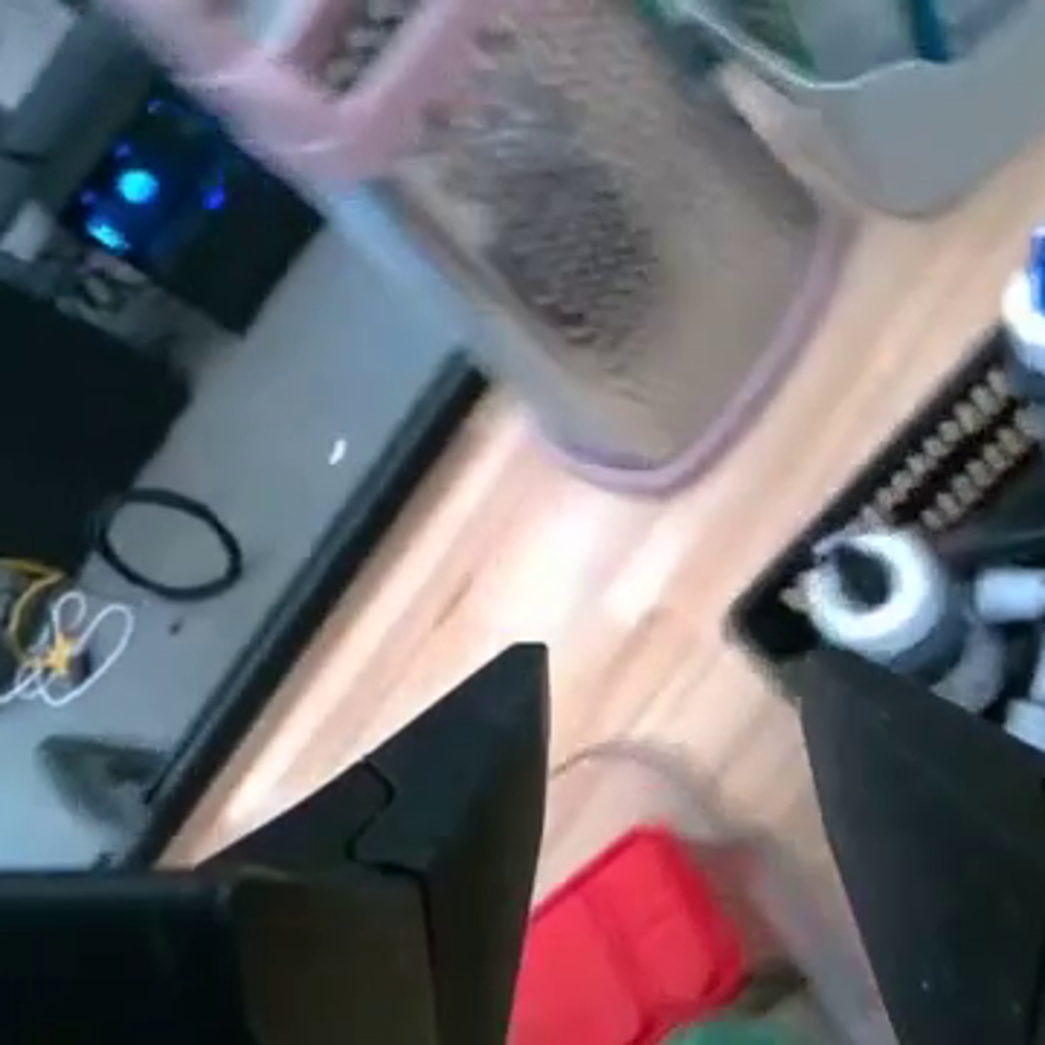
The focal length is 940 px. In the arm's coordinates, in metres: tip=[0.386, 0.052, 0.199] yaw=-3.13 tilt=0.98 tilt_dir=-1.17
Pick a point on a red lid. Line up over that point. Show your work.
Red lid: at (631, 968)
Going straight down, the gripper lands at: (1000, 917)
Offset right in the image ≈ -0.076 m
Offset up in the image ≈ -0.015 m
Image right, in the arm's axes = (cos(yaw), sin(yaw)) = (cos(-3.13), sin(-3.13)) = (-1.000, -0.012)
Image up, in the arm's axes = (-sin(yaw), cos(yaw)) = (0.012, -1.000)
Move = offset right × image right + offset up × image up = -0.076 × (-1.000, -0.012) + (-0.015) × (0.012, -1.000) = (0.076, 0.016) m
New position = tip + move = (0.386, 0.052) + (0.076, 0.016) = (0.462, 0.068) m
Distance to move = √(0.076² + 0.016²) = 0.078 m
Lined up before the move (within 0.02 m)? 0.078 ≥ 0.02, so no
